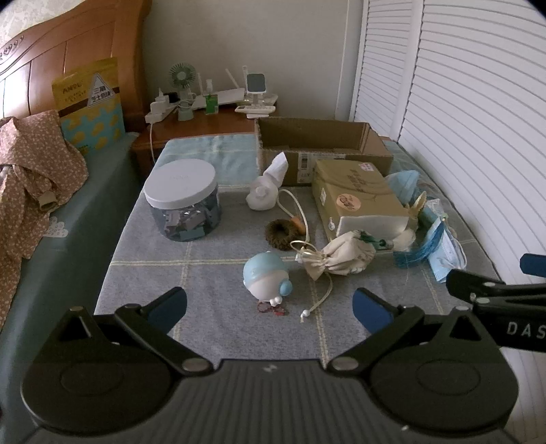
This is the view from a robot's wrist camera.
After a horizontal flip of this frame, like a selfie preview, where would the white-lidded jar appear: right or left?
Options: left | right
right
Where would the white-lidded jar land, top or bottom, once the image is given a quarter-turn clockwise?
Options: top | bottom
top
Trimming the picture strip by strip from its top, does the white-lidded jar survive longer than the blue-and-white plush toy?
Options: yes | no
no
